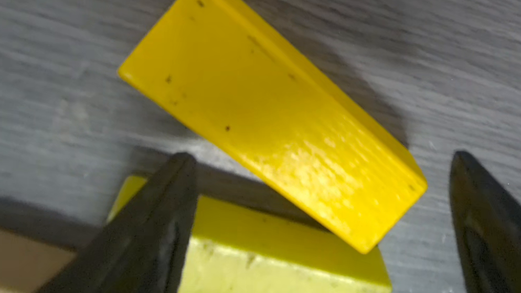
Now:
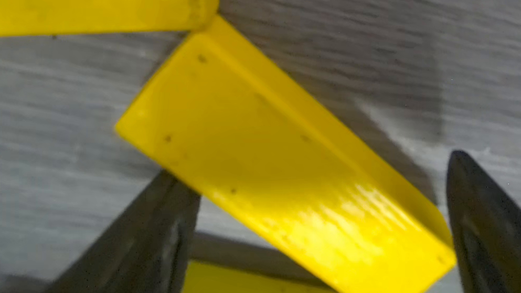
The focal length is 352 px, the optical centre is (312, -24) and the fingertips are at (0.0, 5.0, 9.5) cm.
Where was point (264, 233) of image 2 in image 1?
[253, 168]
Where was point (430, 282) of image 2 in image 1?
[404, 210]
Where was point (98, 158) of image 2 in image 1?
[100, 77]
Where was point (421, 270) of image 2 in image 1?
[396, 199]
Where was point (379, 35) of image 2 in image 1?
out of view
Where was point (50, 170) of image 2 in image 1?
[50, 84]
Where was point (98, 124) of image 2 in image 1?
[106, 41]
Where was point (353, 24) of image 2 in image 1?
out of view
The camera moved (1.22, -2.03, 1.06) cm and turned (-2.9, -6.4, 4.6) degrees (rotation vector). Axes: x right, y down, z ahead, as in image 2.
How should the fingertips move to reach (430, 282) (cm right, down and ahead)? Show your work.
In image 1: (404, 210)
Lens distortion: small
Corrected for the turn = (404, 210) rotated by (2.9, 6.4, -4.6) degrees = (462, 184)
Parallax in y = 184 - 282 = -98 px
Pixels from centre = 184 - (-24) = 208 px
Depth = (focal length * move down - pixels from centre * move ahead) / parallax = (352 * (-2.03) - 208 * 1.06) / (-98) = (-714.56 - 220.48) / (-98) = -935.04 / (-98) = 9.5 cm
Right of the camera: about 3.2 cm
Down from the camera: about 7.8 cm
Offset = (right, down, depth) - fingertips = (3.2, 7.8, 9.5) - (0.0, 5.0, 9.5) = (3.2, 2.8, 0.0) cm
Between the fingers? no
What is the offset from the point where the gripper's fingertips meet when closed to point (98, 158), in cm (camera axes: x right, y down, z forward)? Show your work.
In image 1: (100, 77)
Lens distortion: small
Corrected for the turn = (100, 77) rotated by (2.9, 6.4, -4.6) degrees = (160, 67)
Parallax in y = 67 - 158 = -91 px
Pixels from centre = 67 - (-24) = 91 px
Depth = (focal length * move down - pixels from centre * move ahead) / parallax = (352 * (-2.03) - 91 * 1.06) / (-91) = (-714.56 - 96.46) / (-91) = -811.02 / (-91) = 8.9 cm
Right of the camera: about -5.5 cm
Down from the camera: about 4.4 cm
Offset = (right, down, depth) - fingertips = (-5.5, 4.4, 8.9) - (0.0, 5.0, 9.5) = (-5.5, -0.6, -0.6) cm
Between the fingers? no
